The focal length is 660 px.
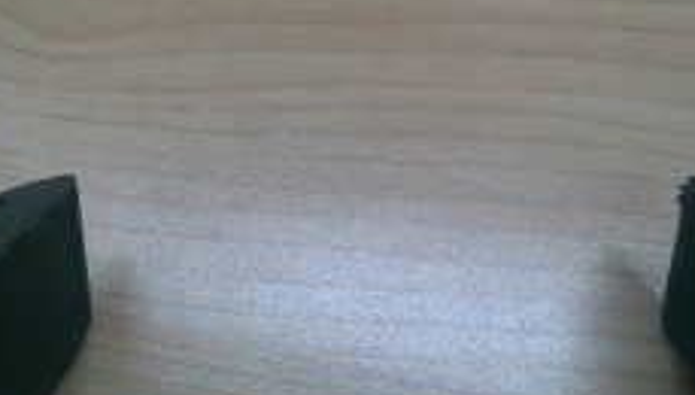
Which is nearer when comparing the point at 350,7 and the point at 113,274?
the point at 113,274

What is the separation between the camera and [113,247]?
105mm

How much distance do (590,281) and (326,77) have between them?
0.186 feet

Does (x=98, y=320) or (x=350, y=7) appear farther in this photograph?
(x=350, y=7)

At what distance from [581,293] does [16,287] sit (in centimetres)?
8.0

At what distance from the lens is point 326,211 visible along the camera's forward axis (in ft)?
0.36

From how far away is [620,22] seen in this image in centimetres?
12.8

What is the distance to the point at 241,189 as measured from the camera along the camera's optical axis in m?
0.11

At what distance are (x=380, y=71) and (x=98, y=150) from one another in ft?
0.17

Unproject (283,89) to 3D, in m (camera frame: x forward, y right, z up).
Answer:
(0.119, -0.012, 0.020)

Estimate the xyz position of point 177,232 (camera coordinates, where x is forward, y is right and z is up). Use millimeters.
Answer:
(106, -28, -6)

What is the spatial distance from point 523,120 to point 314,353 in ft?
0.18

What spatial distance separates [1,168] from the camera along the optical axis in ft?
0.36

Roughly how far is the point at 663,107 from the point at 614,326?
0.04 metres

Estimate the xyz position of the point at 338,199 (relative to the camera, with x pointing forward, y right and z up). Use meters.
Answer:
(0.110, -0.002, 0.000)

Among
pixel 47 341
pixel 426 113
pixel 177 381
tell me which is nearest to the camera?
pixel 47 341

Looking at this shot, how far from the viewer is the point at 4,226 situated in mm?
72

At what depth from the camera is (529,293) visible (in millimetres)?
105

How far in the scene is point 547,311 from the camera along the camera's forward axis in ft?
0.34

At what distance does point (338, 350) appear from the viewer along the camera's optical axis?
10.0 centimetres

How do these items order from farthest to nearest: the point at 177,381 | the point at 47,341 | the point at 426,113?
the point at 426,113 → the point at 177,381 → the point at 47,341

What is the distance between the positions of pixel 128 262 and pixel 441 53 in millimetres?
67

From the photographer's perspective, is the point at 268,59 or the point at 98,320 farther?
the point at 268,59
